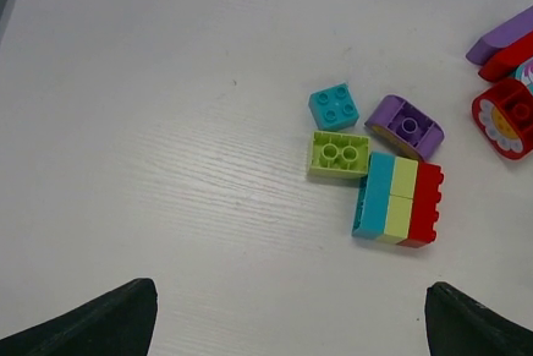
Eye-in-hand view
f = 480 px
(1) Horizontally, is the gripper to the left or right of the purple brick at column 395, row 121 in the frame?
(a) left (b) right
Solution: (a)
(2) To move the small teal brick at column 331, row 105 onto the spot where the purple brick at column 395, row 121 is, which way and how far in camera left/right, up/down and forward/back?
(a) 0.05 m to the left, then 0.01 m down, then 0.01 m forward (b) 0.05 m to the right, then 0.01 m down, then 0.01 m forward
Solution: (b)
